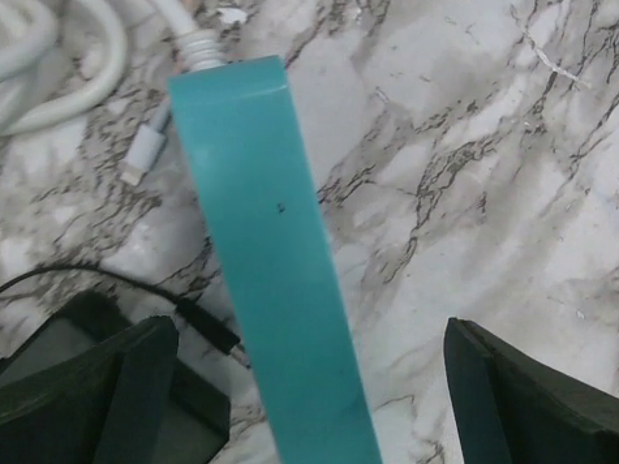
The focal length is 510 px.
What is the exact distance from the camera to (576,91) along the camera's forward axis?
19.3 cm

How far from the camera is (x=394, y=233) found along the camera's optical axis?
195mm

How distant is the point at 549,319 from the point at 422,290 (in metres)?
0.06

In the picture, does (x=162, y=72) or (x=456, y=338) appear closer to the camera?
(x=456, y=338)

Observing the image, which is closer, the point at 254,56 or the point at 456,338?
the point at 456,338

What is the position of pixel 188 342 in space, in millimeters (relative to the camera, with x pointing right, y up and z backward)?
(-46, -42, -194)

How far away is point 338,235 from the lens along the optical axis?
19.3 cm

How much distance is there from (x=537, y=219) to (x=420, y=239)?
1.91 inches

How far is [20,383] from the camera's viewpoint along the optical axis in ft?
0.31

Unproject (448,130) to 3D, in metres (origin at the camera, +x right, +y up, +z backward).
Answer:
(0.052, 0.037, -0.190)

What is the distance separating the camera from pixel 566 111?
0.635ft

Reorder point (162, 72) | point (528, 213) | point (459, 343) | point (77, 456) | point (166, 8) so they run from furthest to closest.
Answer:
point (528, 213)
point (162, 72)
point (166, 8)
point (459, 343)
point (77, 456)

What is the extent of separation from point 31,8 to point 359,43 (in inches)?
3.98

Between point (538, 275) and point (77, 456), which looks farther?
point (538, 275)

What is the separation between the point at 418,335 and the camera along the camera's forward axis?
20.3 cm

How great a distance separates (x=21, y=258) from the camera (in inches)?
7.20

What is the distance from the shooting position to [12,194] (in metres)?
0.18

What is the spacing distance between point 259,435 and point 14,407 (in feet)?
0.45

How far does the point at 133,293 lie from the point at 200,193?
0.07 metres

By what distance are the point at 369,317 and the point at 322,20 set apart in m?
0.11

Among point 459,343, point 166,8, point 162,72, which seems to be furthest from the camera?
point 162,72

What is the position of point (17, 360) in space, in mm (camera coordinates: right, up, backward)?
(-89, -39, -156)

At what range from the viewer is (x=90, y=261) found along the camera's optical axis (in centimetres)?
18.6
